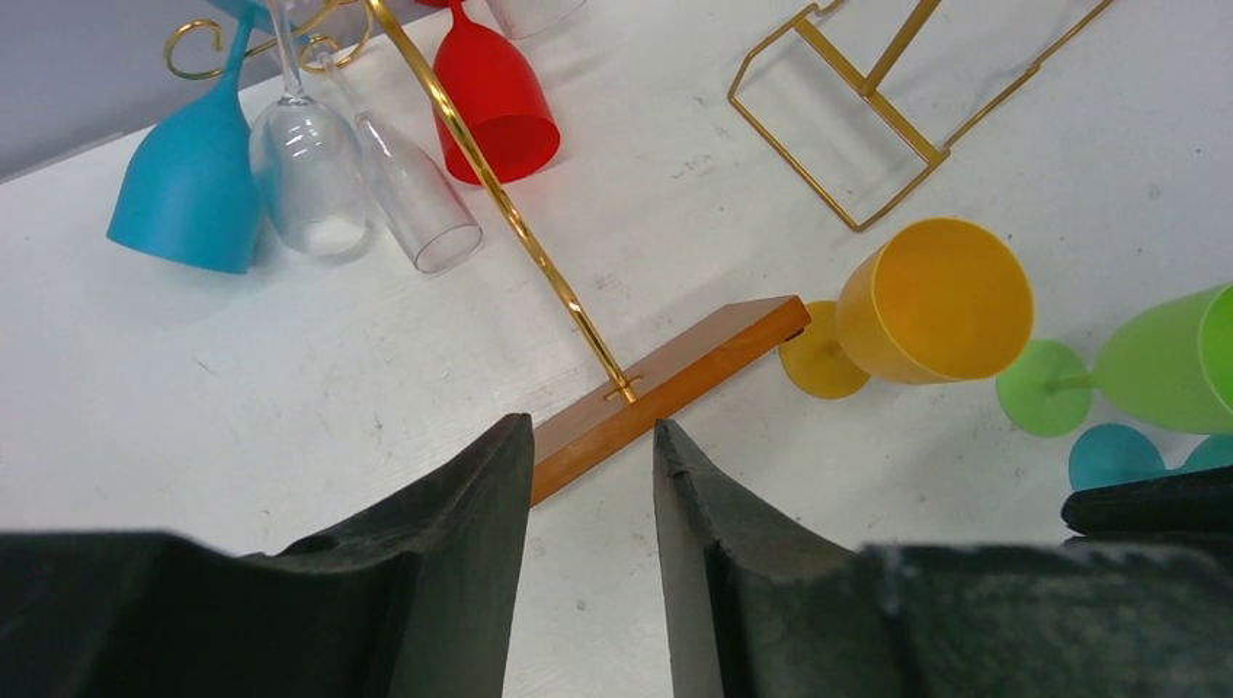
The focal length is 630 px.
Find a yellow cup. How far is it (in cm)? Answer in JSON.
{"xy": [926, 323], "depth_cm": 37.5}
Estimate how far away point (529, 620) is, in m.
0.435
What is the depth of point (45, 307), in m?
0.448
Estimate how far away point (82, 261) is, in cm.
45.4
